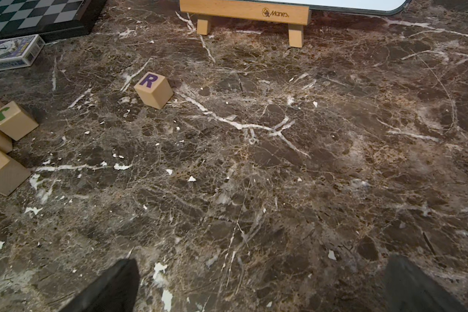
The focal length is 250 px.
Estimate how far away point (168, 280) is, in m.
0.211
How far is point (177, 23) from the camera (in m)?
0.440
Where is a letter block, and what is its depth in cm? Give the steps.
Position in the image: (152, 88)
Edges: (143, 102), (165, 78)
Size in pixels = √((165 - 143)² + (102 - 78)²) = 33 px
True size ≈ 4.0 cm
Distance from the camera = focal length · true size / size in pixels = 250 · 4.0 / 33 = 30.3 cm
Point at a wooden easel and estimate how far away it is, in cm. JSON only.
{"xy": [294, 15], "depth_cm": 32.8}
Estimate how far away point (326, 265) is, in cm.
20.5
